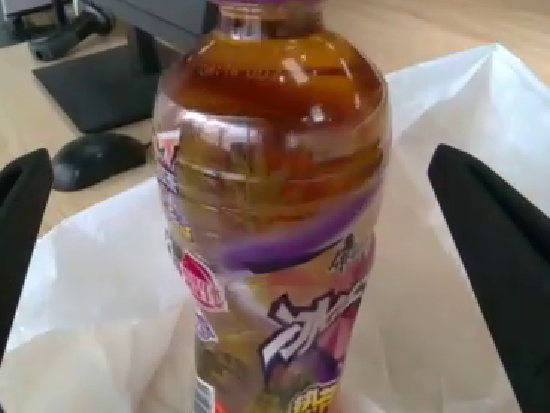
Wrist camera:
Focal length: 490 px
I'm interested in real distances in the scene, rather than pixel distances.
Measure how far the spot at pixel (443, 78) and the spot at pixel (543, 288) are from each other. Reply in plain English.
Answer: From the spot at pixel (443, 78) to the spot at pixel (543, 288) it is 0.169 meters.
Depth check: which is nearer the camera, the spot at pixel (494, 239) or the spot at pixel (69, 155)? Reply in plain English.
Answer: The spot at pixel (494, 239) and the spot at pixel (69, 155) differ in depth, and the closer of them is the spot at pixel (494, 239).
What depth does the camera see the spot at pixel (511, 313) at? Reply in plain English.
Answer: Measured from the camera, the spot at pixel (511, 313) is 0.097 meters away.
